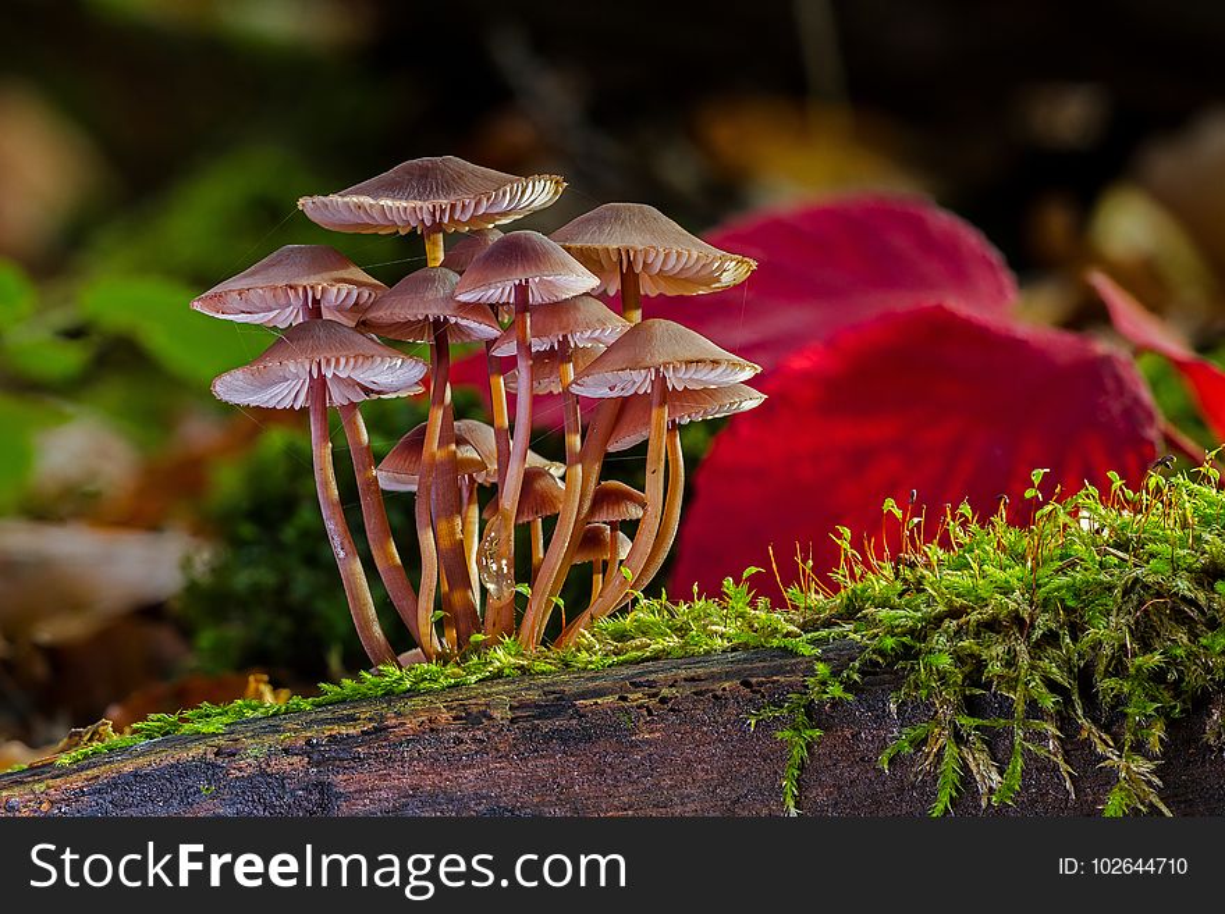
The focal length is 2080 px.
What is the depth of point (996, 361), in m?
0.299
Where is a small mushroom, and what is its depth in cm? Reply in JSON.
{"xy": [519, 287], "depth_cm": 25.4}
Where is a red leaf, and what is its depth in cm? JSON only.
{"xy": [909, 436], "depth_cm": 29.5}
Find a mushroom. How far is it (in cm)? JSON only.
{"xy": [638, 273], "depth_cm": 26.7}
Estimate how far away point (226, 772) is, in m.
0.248
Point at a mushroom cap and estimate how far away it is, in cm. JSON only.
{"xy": [432, 198], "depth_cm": 24.8}
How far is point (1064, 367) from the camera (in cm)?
29.8
